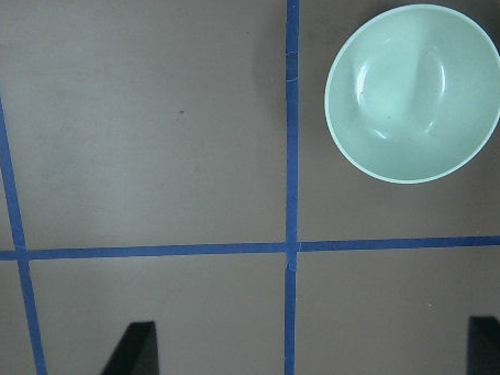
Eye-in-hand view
The lateral shift required before the jaws line up with the green bowl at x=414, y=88 is 0.108 metres to the right.
In the pointing direction, the distance still to close between the jaws and the green bowl is 0.280 metres.
In the gripper's camera frame, the direction toward the green bowl is up.
